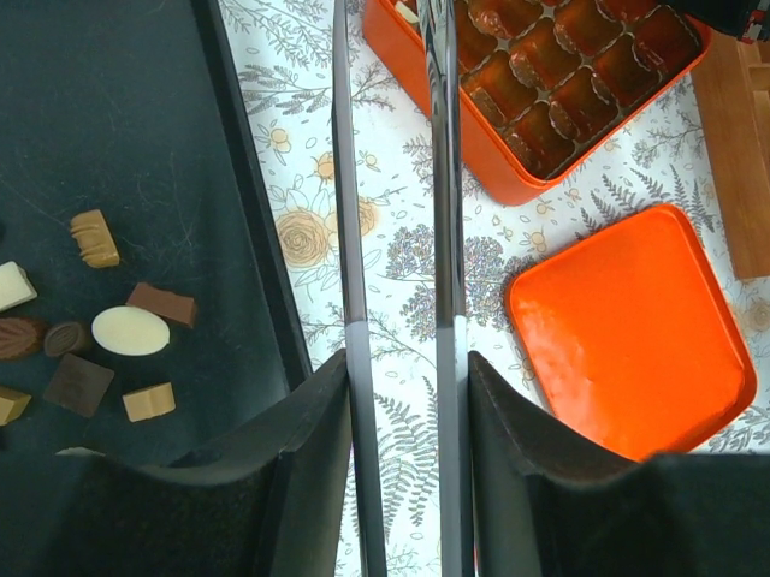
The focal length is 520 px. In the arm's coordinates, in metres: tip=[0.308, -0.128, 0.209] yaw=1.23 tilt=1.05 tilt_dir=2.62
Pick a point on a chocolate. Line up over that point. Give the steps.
Chocolate: pixel (80, 381)
Going straight down, the gripper lands at: (410, 359)
Gap right in the image ≈ -0.135 m
Gap up in the image ≈ -0.010 m
Image right, in the arm's axes = (cos(yaw), sin(yaw)) = (cos(1.23), sin(1.23)) = (0.334, 0.942)
Image up, in the arm's axes = (-sin(yaw), cos(yaw)) = (-0.942, 0.334)
Move = gap right × image right + gap up × image up = -0.135 × (0.334, 0.942) + (-0.010) × (-0.942, 0.334) = (-0.036, -0.131) m
Goal = tip + move = (0.308, -0.128) + (-0.036, -0.131) = (0.272, -0.259) m
Distance to move = √((-0.036)² + (-0.131)²) = 0.136 m
Lined up before the move (within 0.02 m)? 0.136 ≥ 0.02, so no
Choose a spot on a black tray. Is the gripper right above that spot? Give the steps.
Black tray: pixel (83, 105)
Going straight down, the gripper lands at: (410, 359)
Gap right in the image ≈ -0.150 m
Gap up in the image ≈ 0.158 m
Image right, in the arm's axes = (cos(yaw), sin(yaw)) = (cos(1.23), sin(1.23)) = (0.334, 0.942)
Image up, in the arm's axes = (-sin(yaw), cos(yaw)) = (-0.942, 0.334)
Move = gap right × image right + gap up × image up = -0.150 × (0.334, 0.942) + 0.158 × (-0.942, 0.334) = (-0.199, -0.089) m
Goal = tip + move = (0.308, -0.128) + (-0.199, -0.089) = (0.109, -0.217) m
Distance to move = √((-0.199)² + (-0.089)²) = 0.218 m
Lined up (within 0.02 m)? 0.218 ≥ 0.02, so no
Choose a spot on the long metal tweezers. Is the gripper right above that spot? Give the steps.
Long metal tweezers: pixel (371, 462)
Going straight down, the gripper lands at: (410, 359)
Gap right in the image ≈ -0.014 m
Gap up in the image ≈ -0.025 m
Image right, in the arm's axes = (cos(yaw), sin(yaw)) = (cos(1.23), sin(1.23)) = (0.334, 0.942)
Image up, in the arm's axes = (-sin(yaw), cos(yaw)) = (-0.942, 0.334)
Move = gap right × image right + gap up × image up = -0.014 × (0.334, 0.942) + (-0.025) × (-0.942, 0.334) = (0.019, -0.022) m
Goal = tip + move = (0.308, -0.128) + (0.019, -0.022) = (0.327, -0.150) m
Distance to move = √(0.019² + (-0.022)²) = 0.029 m
Lined up (within 0.02 m)? 0.029 ≥ 0.02, so no
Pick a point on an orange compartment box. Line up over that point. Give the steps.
Orange compartment box: pixel (569, 63)
Going straight down, the gripper lands at: (410, 359)
Gap right in the image ≈ 0.155 m
Gap up in the image ≈ 0.208 m
Image right, in the arm's axes = (cos(yaw), sin(yaw)) = (cos(1.23), sin(1.23)) = (0.334, 0.942)
Image up, in the arm's axes = (-sin(yaw), cos(yaw)) = (-0.942, 0.334)
Move = gap right × image right + gap up × image up = 0.155 × (0.334, 0.942) + 0.208 × (-0.942, 0.334) = (-0.144, 0.215) m
Goal = tip + move = (0.308, -0.128) + (-0.144, 0.215) = (0.164, 0.087) m
Distance to move = √((-0.144)² + 0.215²) = 0.259 m
Lined up before the move (within 0.02 m)? 0.259 ≥ 0.02, so no
